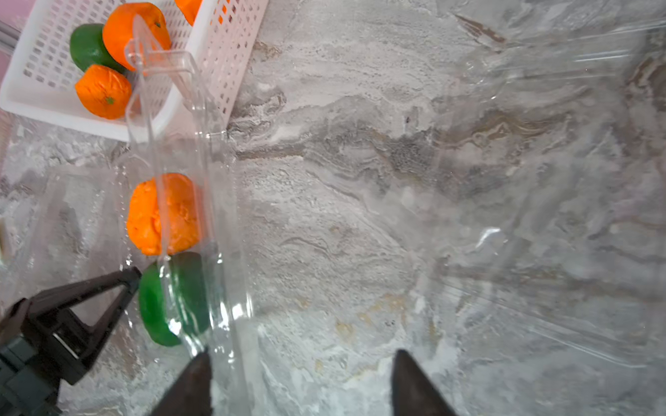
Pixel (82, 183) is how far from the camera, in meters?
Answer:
0.447 m
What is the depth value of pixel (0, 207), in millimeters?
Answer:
524 mm
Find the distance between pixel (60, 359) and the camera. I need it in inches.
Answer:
9.9 in
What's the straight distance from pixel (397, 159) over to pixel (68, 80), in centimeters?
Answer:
46.0 cm
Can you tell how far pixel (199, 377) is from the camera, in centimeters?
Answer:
8.8 cm
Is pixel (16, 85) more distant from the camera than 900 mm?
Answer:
no
